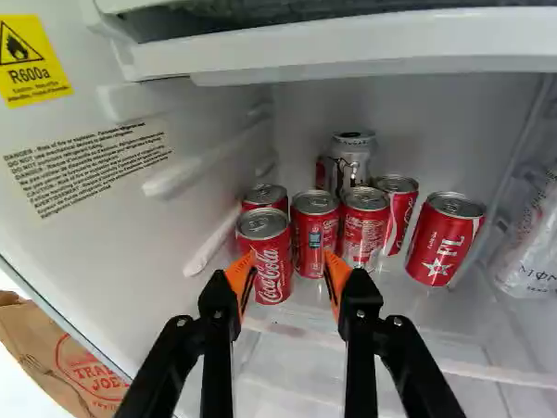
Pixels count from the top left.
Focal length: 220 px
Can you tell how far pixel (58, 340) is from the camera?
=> 0.424 metres
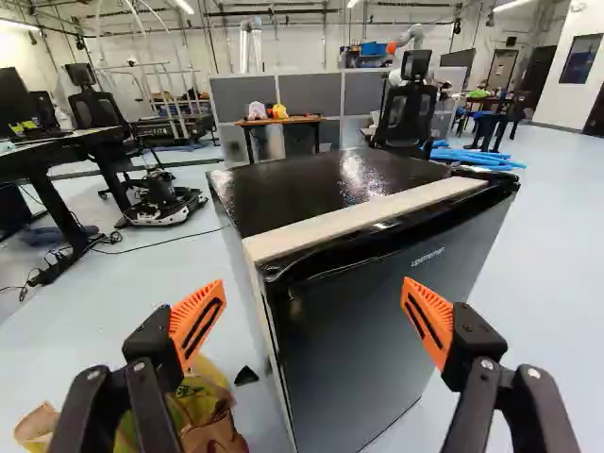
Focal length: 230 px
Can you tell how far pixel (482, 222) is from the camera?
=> 0.363 metres
